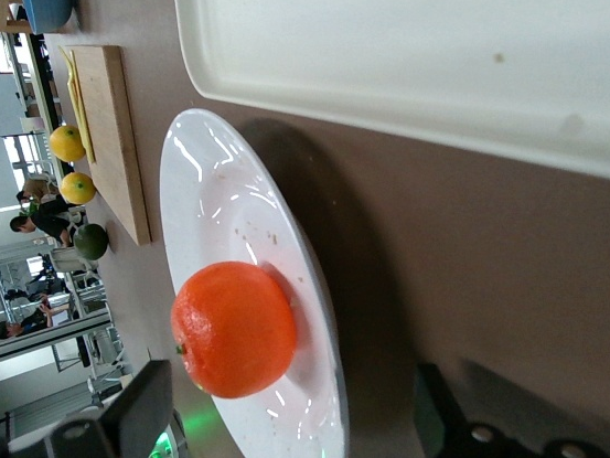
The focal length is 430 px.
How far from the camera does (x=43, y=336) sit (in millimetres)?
1318

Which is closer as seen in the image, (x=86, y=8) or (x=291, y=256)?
(x=291, y=256)

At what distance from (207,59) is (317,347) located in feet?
0.612

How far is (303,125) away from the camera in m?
0.201

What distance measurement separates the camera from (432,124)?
12.9cm

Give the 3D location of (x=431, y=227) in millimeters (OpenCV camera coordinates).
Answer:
(44, 0, 148)

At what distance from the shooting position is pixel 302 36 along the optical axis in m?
0.183

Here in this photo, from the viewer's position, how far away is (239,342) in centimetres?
21.8

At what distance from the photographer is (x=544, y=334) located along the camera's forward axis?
12.0 cm

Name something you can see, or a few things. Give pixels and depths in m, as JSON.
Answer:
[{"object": "round glossy white plate", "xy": [217, 200], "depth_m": 0.279}, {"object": "small round orange-red orange", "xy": [235, 330], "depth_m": 0.218}]

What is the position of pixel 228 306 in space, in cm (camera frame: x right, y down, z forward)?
(-3.9, 3.9, 22.1)

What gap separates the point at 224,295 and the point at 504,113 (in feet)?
0.527

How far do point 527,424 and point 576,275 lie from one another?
0.055 m

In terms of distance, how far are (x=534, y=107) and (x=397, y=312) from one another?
0.097 metres

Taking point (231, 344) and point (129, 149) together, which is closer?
point (231, 344)

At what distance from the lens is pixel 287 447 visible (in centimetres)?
25.0

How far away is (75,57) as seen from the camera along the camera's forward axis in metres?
0.645

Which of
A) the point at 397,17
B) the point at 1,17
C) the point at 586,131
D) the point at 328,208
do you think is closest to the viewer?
the point at 586,131
